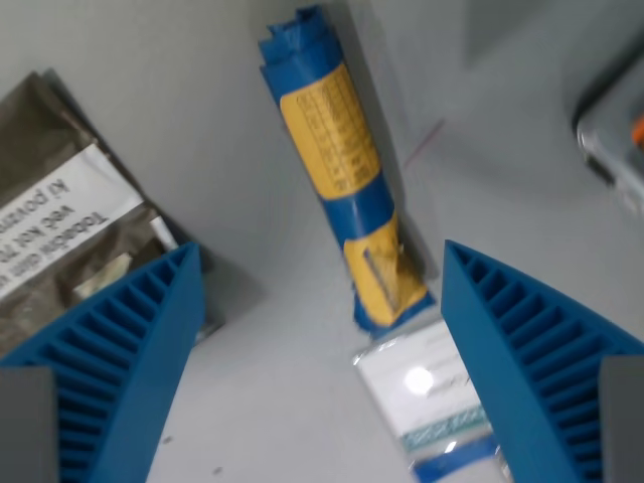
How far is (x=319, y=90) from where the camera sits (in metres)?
0.250

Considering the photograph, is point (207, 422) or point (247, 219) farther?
point (207, 422)

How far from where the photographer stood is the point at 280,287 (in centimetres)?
32.2

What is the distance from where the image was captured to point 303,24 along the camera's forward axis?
0.241 m

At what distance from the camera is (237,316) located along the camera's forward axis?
32.9 cm

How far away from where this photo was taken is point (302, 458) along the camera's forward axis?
366 mm

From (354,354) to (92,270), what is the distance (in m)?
0.146

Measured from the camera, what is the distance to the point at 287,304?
32.6 centimetres

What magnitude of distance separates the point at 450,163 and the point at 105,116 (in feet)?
0.543

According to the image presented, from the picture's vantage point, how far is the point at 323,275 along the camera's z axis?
319 millimetres

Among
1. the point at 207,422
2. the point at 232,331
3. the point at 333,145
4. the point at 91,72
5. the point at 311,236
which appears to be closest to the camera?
the point at 333,145

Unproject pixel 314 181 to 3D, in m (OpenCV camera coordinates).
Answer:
(-0.005, -0.030, 0.274)

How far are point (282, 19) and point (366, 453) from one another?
246 mm

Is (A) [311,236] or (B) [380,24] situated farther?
(A) [311,236]

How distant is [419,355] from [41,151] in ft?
0.718

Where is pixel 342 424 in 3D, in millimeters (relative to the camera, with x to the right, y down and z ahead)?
(10, 103, 356)

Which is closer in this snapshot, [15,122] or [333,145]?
[333,145]

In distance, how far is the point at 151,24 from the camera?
272 millimetres

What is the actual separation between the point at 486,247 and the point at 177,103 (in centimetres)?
16.8

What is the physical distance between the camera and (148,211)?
30.5 centimetres

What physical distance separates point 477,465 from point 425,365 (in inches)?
3.09

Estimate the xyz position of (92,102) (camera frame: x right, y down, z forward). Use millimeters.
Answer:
(-108, -68, 285)

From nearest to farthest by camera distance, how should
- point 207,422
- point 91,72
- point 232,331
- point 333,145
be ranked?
point 333,145 → point 91,72 → point 232,331 → point 207,422
